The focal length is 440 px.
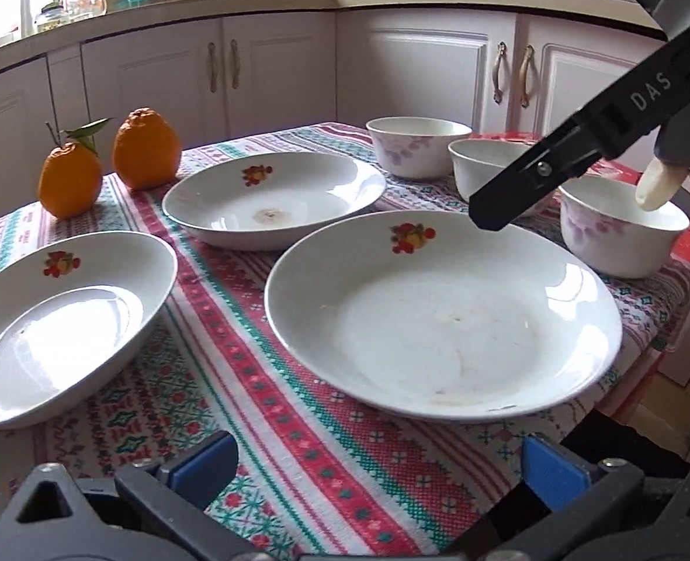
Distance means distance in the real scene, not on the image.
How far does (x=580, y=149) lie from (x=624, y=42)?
30.43 inches

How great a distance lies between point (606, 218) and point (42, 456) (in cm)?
35.2

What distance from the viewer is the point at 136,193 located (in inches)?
17.78

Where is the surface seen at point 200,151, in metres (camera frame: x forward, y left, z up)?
(0.589, 0.209, 0.189)

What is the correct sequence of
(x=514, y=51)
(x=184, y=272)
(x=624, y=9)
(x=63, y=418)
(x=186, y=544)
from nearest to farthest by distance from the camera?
(x=186, y=544)
(x=63, y=418)
(x=184, y=272)
(x=624, y=9)
(x=514, y=51)

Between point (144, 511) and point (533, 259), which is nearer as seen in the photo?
point (144, 511)

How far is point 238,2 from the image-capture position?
969 mm

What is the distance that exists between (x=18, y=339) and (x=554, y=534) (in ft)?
1.014

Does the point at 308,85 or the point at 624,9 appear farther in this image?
the point at 308,85

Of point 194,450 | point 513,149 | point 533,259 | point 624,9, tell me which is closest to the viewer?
point 194,450

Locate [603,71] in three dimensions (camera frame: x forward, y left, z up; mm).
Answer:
(672, -487, 428)

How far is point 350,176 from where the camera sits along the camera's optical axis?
393 mm

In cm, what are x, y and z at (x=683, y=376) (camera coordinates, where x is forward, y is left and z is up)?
(72.7, -74.3, -19.0)

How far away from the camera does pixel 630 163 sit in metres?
0.695

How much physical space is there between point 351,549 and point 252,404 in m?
0.085

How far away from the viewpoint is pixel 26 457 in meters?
0.158

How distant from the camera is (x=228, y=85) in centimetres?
110.6

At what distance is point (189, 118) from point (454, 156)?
37.44 inches

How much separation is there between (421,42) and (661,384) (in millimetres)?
1017

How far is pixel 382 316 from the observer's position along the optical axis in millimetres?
243

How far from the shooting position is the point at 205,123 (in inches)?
44.01

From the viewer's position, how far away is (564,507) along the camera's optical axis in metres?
0.068

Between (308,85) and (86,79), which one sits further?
(308,85)
